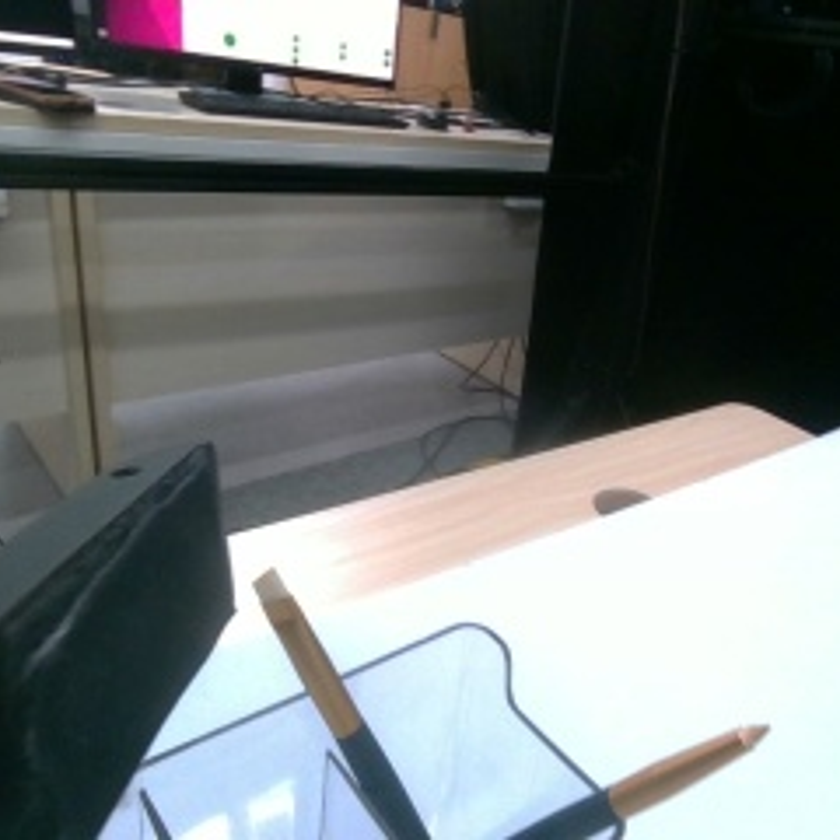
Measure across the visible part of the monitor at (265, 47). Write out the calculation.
Real size ~ 62.4 cm
Opposite edges: (82, 47), (393, 47)
Size in pixels = 393 - 82 = 311 px
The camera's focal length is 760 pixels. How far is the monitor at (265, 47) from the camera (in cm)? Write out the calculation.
Depth = focal length * real size / size in pixels = 760 * 62.4 / 311 = 152.5 cm
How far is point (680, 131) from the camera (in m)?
1.413
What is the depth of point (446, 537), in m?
0.440
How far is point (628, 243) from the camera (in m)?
1.509
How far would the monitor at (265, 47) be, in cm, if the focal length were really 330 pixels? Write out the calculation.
Depth = focal length * real size / size in pixels = 330 * 62.4 / 311 = 66.2 cm
